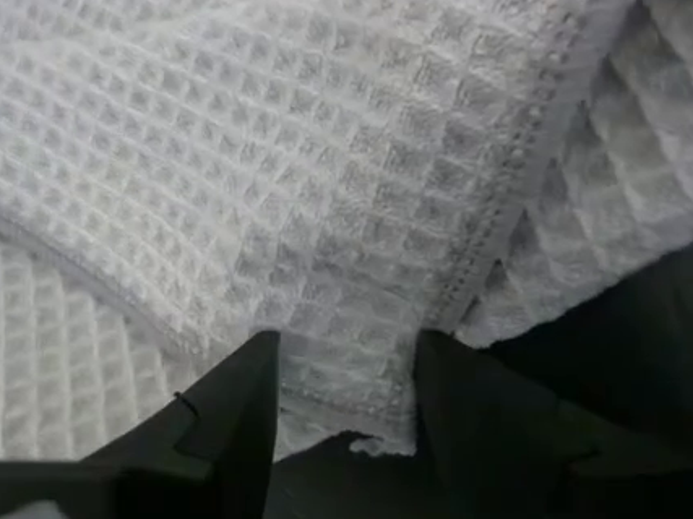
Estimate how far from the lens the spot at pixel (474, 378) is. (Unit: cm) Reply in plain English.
From the lens, the spot at pixel (474, 378) is about 8.2 cm away.
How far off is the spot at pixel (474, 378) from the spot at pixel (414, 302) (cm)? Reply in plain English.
The spot at pixel (474, 378) lies at a distance from the spot at pixel (414, 302) of about 2.8 cm.
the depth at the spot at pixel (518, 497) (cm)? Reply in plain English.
The camera's distance to the spot at pixel (518, 497) comes out to 6.8 cm.
